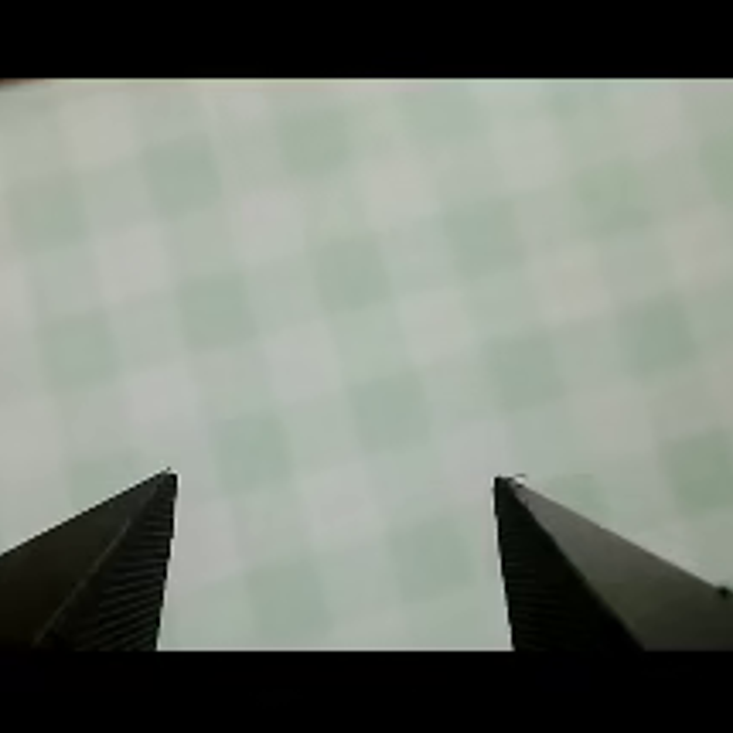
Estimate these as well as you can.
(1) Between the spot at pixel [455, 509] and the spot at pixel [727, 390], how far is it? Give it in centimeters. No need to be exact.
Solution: 17 centimeters
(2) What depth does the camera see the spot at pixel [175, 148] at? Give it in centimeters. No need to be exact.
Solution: 47 centimeters
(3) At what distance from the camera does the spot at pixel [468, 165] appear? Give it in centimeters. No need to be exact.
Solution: 47 centimeters
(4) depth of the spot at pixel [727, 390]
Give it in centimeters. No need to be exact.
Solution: 46 centimeters
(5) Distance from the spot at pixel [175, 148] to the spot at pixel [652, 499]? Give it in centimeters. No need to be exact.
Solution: 33 centimeters
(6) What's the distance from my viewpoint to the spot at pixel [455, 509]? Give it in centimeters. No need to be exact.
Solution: 44 centimeters
